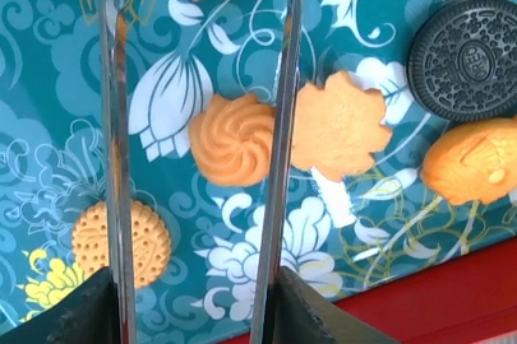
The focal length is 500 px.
### If the swirly orange cookie at (230,133) were stacked directly on top of the round tan cookie at (151,235), which way would the swirly orange cookie at (230,133) have to shift sideways in the image: left or right?
Left.

### Which side should I shove the round tan cookie at (151,235) from, right or left, so it slides out of the frame across the more distant side edge?
Left.

### If pixel rows were numbered from the bottom of the photo upward, which of the swirly orange cookie at (230,133) or the round tan cookie at (151,235) would sit on a lower-numbered row?
The round tan cookie.

